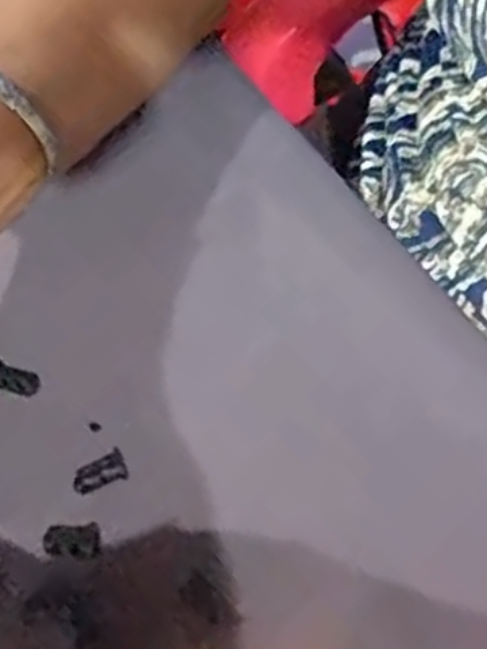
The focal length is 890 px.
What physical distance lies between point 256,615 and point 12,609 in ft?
0.240

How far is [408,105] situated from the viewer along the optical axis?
1.209 feet

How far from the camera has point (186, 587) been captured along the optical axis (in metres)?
0.289

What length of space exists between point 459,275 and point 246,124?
108mm

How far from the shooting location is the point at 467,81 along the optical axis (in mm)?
304

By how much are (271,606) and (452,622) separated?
0.055m

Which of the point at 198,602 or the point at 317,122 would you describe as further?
the point at 317,122

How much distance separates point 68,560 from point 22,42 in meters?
0.168

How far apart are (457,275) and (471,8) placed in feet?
0.338

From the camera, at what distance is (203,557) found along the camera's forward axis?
0.293 metres

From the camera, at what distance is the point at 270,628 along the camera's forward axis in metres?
0.282

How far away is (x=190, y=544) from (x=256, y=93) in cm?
18.0

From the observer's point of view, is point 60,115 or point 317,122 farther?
point 317,122

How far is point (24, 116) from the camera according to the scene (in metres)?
0.291

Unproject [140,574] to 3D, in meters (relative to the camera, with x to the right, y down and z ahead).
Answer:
(-0.031, 0.076, 0.292)

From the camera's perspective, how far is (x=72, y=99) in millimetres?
306

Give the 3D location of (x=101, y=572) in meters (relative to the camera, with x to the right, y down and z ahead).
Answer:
(-0.043, 0.075, 0.293)

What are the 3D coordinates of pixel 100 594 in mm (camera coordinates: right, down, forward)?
(-43, 81, 290)

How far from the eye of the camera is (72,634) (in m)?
0.285

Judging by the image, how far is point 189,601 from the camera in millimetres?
288
